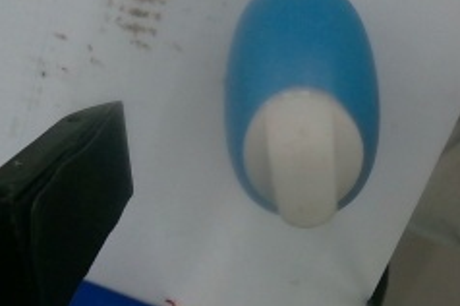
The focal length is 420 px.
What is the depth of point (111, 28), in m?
0.30
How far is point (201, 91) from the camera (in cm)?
30.4
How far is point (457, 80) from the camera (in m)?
0.29
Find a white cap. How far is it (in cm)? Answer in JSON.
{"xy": [302, 138], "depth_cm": 10.8}
